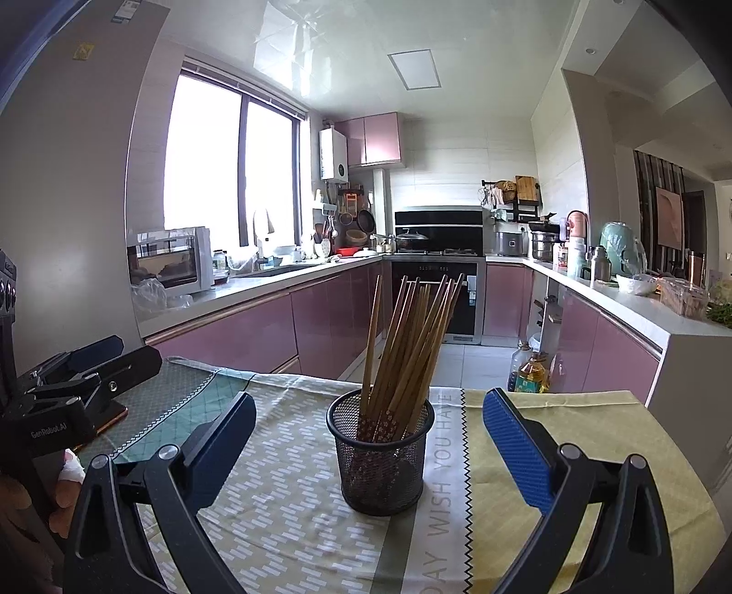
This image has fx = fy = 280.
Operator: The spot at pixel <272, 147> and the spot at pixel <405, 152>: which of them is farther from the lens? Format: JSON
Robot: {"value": "spot at pixel <405, 152>"}
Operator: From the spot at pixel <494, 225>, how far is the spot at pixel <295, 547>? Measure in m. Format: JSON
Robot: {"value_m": 2.87}
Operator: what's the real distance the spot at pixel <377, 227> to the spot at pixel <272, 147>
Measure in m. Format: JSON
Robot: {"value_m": 1.40}
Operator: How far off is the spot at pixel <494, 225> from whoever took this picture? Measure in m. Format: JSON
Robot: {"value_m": 2.48}
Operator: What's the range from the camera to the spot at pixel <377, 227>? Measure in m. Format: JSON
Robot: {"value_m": 2.90}
